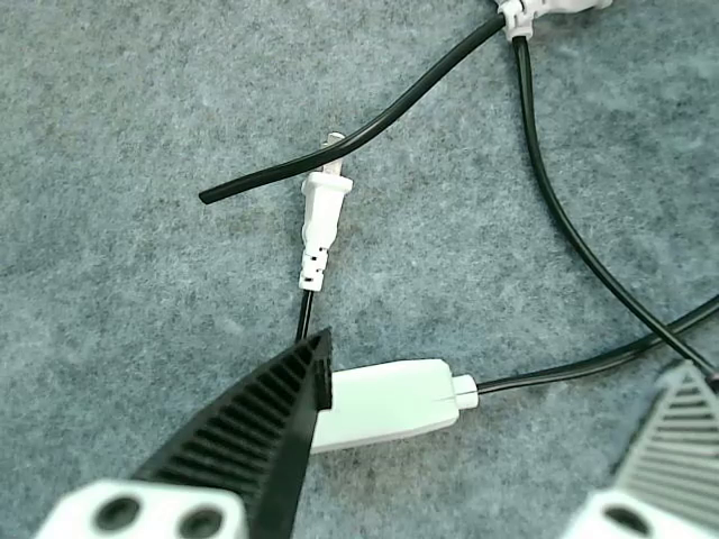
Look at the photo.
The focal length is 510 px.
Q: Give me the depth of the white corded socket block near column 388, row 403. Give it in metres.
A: about 0.140 m
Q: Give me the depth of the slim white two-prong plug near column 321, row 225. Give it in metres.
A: about 0.168 m
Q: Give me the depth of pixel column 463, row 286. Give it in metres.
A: about 0.171 m
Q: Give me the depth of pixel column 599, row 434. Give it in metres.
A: about 0.156 m
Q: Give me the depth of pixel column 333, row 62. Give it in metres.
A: about 0.196 m
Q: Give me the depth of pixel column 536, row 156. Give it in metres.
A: about 0.174 m
